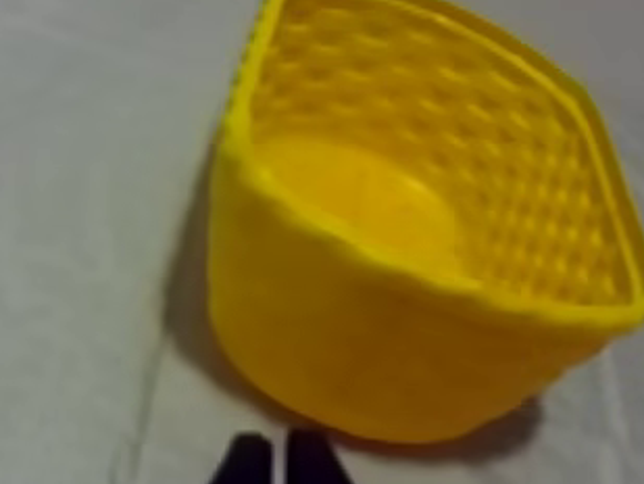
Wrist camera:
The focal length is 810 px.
Give me the depth of the spot at (271, 268).
In camera coordinates, the spot at (271, 268) has a depth of 10.2 inches.
The spot at (328, 330) to the spot at (36, 165), how far?
The spot at (328, 330) and the spot at (36, 165) sit about 7.3 inches from each other.
Give me the range from the camera to the spot at (528, 88).
From where the picture was taken, the spot at (528, 88) is about 16.2 inches away.
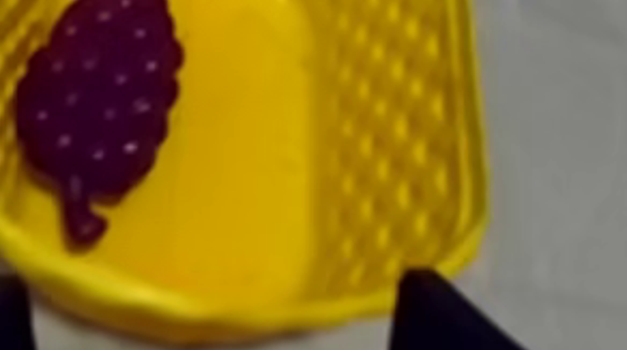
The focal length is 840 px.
Give me the depth of the spot at (608, 344).
In camera coordinates, the spot at (608, 344) has a depth of 16.0 inches.
The spot at (507, 239) to the spot at (432, 187), how far?
The spot at (507, 239) and the spot at (432, 187) sit about 4.4 inches from each other.
Give me the range from the camera to the spot at (175, 170).
From where the picture was taken, the spot at (175, 170) is about 14.1 inches away.
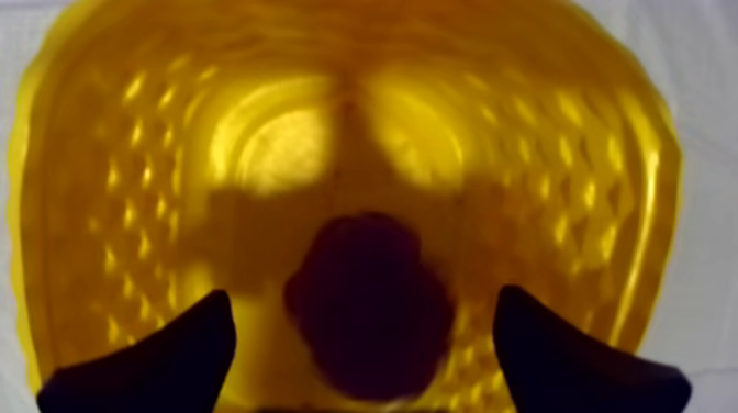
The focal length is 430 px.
Give me the depth of the spot at (693, 308).
In camera coordinates, the spot at (693, 308) has a depth of 9.2 inches.
The spot at (683, 275) to the spot at (724, 82), how far?
The spot at (683, 275) and the spot at (724, 82) sit about 5.1 inches from each other.
Give me the range from the camera to the spot at (724, 82).
From where the picture was taken, the spot at (724, 82) is about 8.0 inches away.
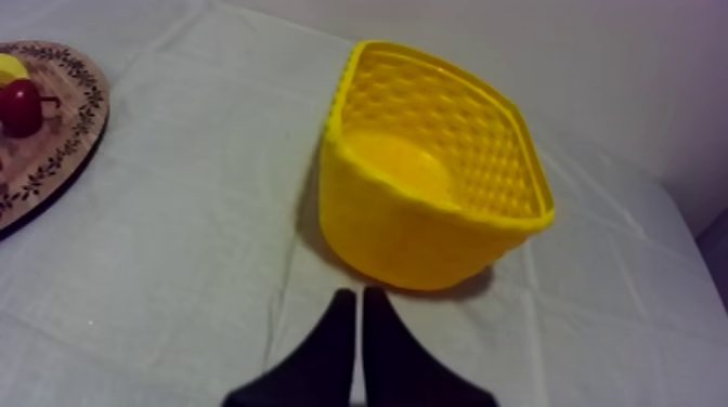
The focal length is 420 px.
Give me the depth of the spot at (658, 163).
In camera coordinates, the spot at (658, 163) has a depth of 26.4 inches.
The spot at (126, 174) to the spot at (480, 206), how far?
The spot at (126, 174) and the spot at (480, 206) sit about 12.5 inches from each other.
Give me the range from the camera to the spot at (655, 168).
From where the picture was taken, the spot at (655, 168) is about 26.6 inches away.
